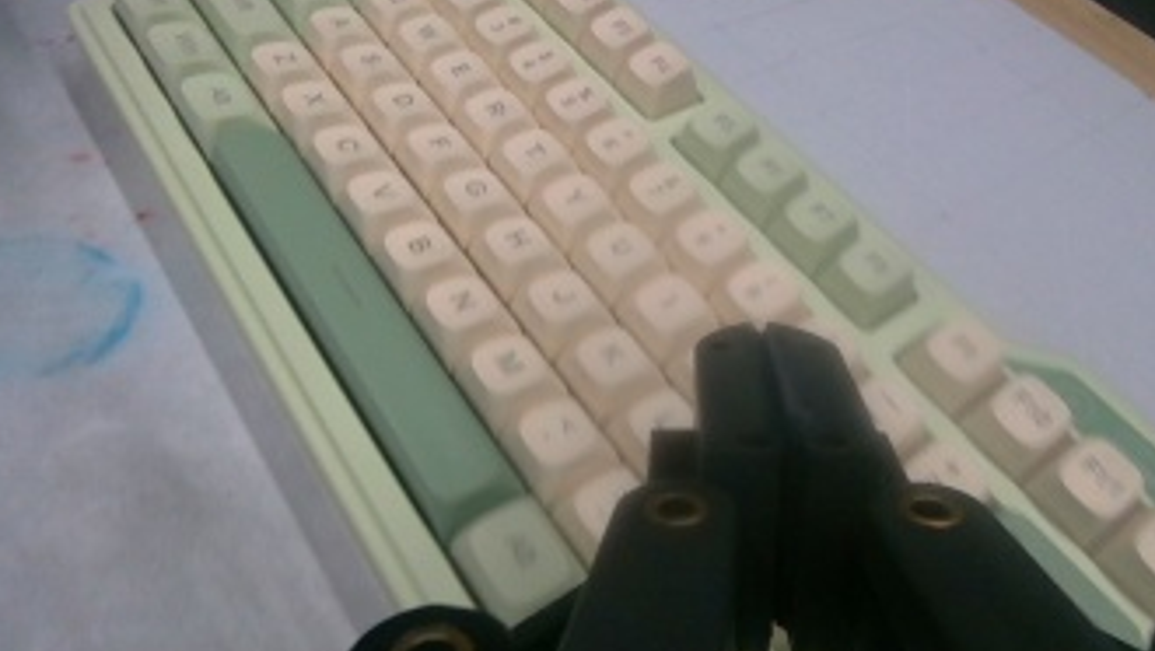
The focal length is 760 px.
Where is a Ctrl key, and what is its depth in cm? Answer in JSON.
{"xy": [512, 554], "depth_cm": 13.2}
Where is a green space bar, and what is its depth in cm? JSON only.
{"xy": [460, 481], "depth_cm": 13.8}
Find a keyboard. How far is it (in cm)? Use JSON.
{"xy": [484, 201], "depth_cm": 17.7}
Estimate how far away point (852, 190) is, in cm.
25.1
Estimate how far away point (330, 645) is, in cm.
14.4
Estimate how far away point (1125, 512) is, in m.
0.15
